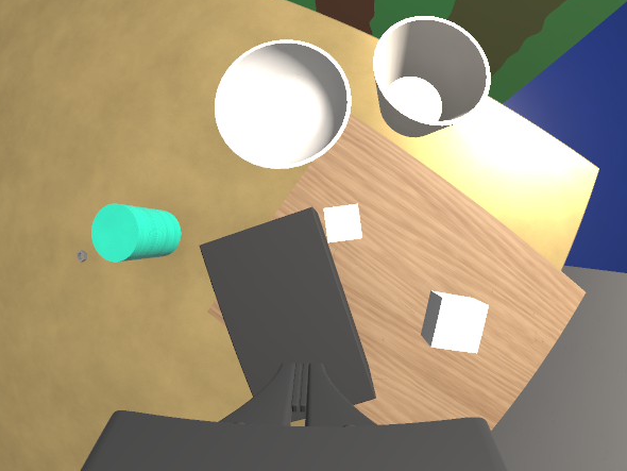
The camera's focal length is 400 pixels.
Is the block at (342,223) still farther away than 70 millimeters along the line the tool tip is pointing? yes
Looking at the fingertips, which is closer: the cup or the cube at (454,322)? the cube
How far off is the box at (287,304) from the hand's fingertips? 85 millimeters
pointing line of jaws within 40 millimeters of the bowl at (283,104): no
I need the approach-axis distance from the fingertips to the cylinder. 96 millimeters
